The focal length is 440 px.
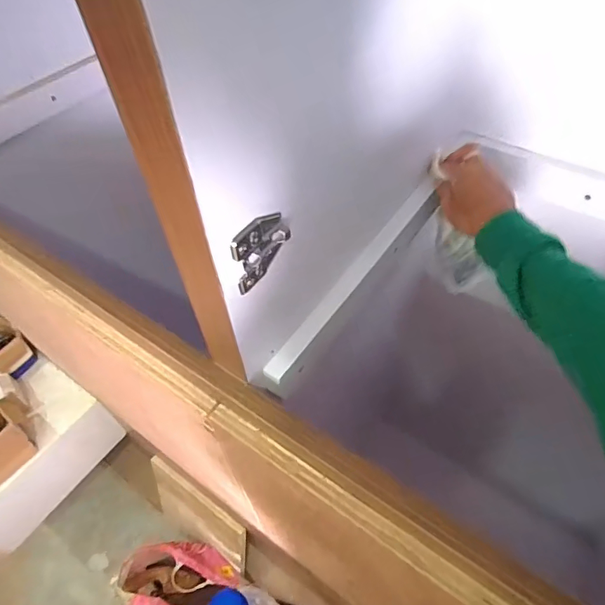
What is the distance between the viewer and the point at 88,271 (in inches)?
37.29

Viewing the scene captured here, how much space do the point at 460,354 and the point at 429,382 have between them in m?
0.12

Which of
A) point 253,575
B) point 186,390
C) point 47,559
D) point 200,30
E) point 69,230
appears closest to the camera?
point 200,30

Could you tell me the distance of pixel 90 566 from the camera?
4.152ft

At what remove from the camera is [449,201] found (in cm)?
49.6

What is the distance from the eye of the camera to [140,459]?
4.802ft

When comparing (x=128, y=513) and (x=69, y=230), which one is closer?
(x=69, y=230)

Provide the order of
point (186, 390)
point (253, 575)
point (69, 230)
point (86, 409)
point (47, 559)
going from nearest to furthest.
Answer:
point (186, 390), point (69, 230), point (86, 409), point (253, 575), point (47, 559)

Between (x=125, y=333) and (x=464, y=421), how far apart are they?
3.335 ft

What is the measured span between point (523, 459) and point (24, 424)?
1.23m

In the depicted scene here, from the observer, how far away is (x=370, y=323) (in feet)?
3.90

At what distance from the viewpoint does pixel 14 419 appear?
0.96 m

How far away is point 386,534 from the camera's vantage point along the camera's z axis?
33.8 cm

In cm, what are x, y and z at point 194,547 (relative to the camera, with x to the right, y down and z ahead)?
(-29.1, 65.8, 116.9)

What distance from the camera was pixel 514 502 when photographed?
3.854ft

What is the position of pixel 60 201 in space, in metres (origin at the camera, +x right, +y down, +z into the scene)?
(-0.489, -0.205, 0.882)

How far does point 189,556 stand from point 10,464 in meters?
0.48

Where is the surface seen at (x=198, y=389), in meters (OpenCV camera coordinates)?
(-0.101, 0.084, 0.421)

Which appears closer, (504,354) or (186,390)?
(186,390)

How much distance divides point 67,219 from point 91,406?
45.3 centimetres

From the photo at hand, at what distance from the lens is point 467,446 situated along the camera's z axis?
1210 millimetres

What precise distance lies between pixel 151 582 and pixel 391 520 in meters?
1.09

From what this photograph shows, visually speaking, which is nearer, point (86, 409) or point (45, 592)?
point (86, 409)
